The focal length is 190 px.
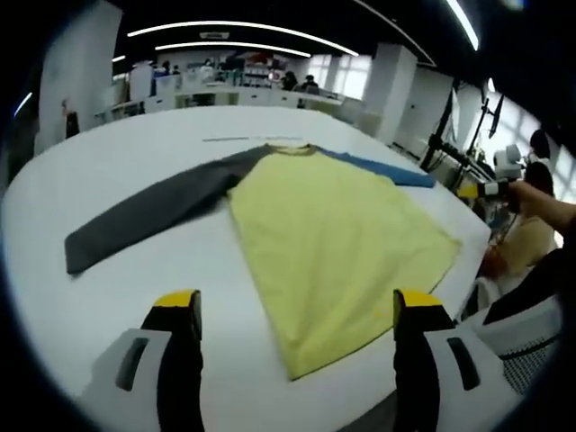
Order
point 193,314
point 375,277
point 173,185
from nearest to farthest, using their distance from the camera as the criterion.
point 193,314 < point 375,277 < point 173,185

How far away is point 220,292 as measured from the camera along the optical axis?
0.157m

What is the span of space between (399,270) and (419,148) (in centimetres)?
464.4

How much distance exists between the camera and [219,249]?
0.195 meters

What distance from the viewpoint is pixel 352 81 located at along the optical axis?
4081 millimetres

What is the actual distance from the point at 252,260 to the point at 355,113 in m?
2.611

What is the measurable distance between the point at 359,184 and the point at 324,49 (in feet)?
20.082

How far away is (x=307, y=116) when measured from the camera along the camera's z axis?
889mm

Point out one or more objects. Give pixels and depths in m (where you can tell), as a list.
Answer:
- dark grey sleeve [148, 211]: 0.207 m
- table [135, 152]
- blue sleeve [378, 168]: 0.460 m
- garment [333, 234]: 0.241 m

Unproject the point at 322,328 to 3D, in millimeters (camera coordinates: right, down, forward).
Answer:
(23, 101, 143)

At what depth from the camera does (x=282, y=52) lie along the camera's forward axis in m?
4.461

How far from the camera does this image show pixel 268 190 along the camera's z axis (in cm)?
28.8

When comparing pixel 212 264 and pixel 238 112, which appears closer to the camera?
pixel 212 264

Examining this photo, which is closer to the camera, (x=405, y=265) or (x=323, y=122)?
(x=405, y=265)

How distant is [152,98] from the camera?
142.3cm

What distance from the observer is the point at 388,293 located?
181 millimetres

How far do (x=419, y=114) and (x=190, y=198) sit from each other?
489.3 cm

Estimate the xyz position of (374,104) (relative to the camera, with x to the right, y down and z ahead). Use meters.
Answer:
(1.786, -2.437, 3.561)
